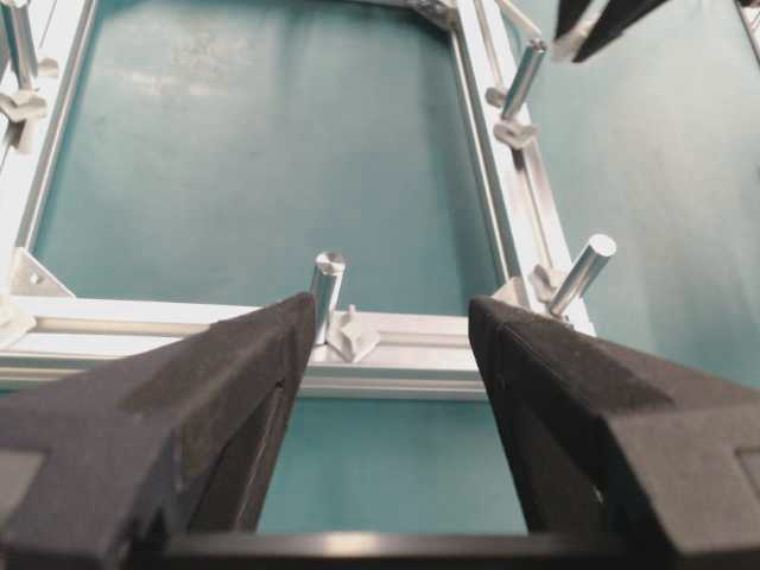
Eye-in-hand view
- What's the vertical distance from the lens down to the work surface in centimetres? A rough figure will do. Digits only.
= 31
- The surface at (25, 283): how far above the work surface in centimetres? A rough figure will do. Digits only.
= 2
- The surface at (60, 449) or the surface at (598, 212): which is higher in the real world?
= surface at (60, 449)
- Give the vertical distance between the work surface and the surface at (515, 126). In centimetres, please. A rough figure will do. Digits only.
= 3
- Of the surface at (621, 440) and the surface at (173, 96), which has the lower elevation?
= surface at (173, 96)
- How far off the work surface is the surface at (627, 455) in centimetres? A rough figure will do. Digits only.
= 26
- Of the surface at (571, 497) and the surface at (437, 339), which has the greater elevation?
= surface at (571, 497)
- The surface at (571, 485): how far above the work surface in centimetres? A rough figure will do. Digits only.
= 23
